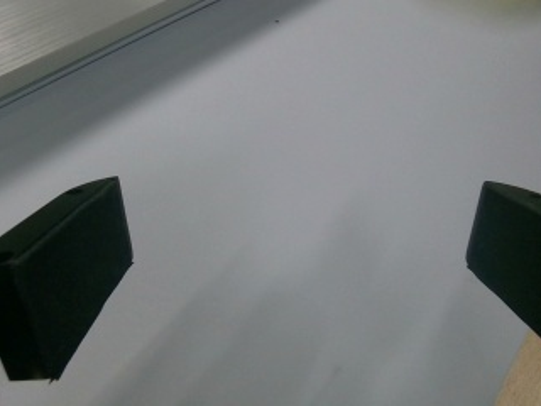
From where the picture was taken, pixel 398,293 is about 5.5 inches away.
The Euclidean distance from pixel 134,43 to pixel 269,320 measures 7.0 inches.
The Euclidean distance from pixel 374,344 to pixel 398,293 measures 0.9 inches.
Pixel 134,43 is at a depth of 8.5 inches.
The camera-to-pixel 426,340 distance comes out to 5.2 inches.
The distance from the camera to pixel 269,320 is 5.2 inches.
